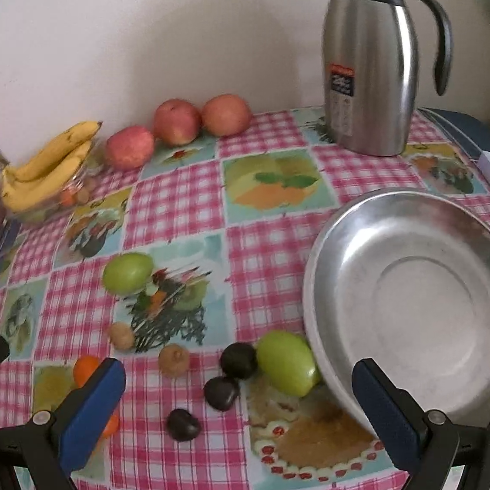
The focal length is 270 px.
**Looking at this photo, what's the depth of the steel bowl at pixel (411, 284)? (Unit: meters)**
about 0.203 m

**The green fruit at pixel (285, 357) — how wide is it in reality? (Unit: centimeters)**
about 3.4 cm

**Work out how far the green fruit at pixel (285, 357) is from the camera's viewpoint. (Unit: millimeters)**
about 166 mm

